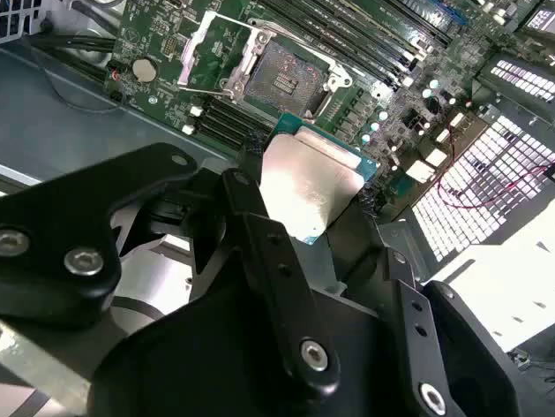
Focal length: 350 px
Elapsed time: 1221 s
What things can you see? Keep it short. Black gripper, green circuit board, open socket, memory slots, coin battery, cables, perforated metal panel
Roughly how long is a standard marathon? A standard marathon is about 42.2 kilometres long.
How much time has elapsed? 1221 s
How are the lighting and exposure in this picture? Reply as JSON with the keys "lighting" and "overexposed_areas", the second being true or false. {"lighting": "bright", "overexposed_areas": true}
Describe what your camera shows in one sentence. A black gripper holds a flat, silver-topped part with a green edge near an open processor socket on a green circuit board inside a metal case.
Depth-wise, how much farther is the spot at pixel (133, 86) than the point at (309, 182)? 6.7 inches
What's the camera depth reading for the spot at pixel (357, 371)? 2.8 inches
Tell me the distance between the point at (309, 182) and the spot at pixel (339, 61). 7.7 inches
